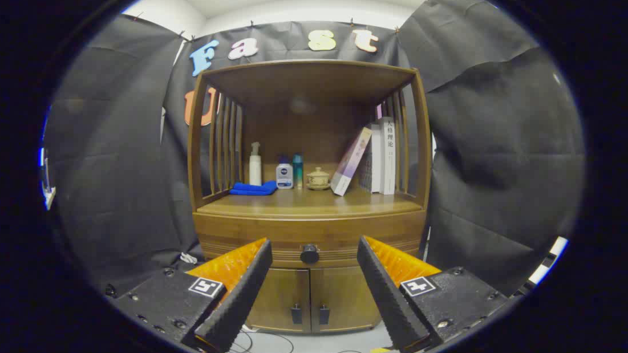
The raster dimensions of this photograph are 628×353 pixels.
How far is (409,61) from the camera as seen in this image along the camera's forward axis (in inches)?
33.88

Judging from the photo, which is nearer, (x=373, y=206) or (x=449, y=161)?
(x=373, y=206)

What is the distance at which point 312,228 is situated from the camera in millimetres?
360

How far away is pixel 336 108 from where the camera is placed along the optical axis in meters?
0.685

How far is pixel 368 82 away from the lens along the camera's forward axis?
0.440 m

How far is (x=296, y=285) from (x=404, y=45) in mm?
1584

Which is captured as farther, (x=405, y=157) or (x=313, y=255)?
(x=405, y=157)

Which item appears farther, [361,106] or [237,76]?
[361,106]

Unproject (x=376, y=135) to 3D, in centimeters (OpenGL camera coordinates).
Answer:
(19.5, 14.5, -53.5)

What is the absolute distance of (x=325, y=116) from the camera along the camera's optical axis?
2.255 feet

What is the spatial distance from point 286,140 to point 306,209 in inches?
14.97

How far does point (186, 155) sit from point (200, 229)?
0.916 m

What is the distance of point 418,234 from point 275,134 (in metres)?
0.619

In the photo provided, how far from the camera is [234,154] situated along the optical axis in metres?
0.604

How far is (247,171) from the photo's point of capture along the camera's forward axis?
692mm

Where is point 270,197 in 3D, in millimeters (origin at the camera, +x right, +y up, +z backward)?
(-129, -72, -529)

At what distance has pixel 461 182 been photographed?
2.293 feet

